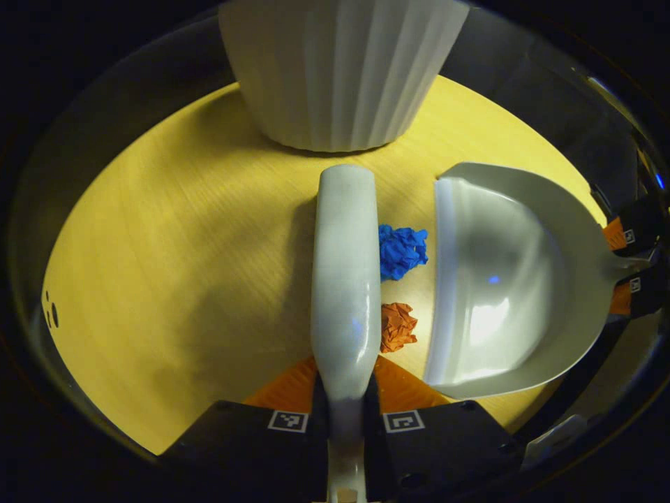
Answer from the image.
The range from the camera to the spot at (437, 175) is 17.6 cm.
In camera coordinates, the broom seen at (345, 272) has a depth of 10.5 cm.
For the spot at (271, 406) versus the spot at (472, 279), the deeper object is the spot at (472, 279).
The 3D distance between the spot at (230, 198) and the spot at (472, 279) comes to 21.0 cm.
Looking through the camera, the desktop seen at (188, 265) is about 15.0 cm away.
